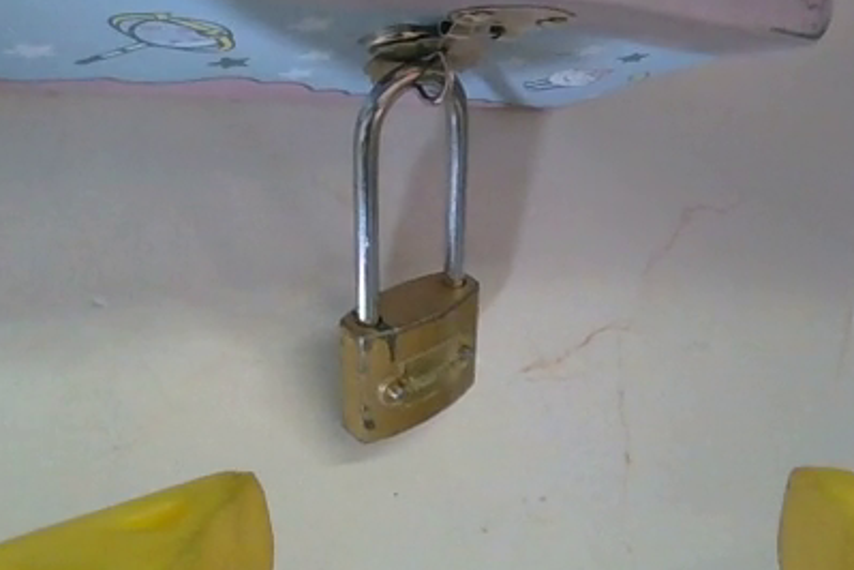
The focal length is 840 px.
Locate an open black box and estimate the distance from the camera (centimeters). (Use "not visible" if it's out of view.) not visible
With 3 cm more along my pointing direction, would I still be short of the padlock at 407,356? (Use "not visible" if it's out of view.) Yep.
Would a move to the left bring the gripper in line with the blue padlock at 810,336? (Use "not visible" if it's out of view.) not visible
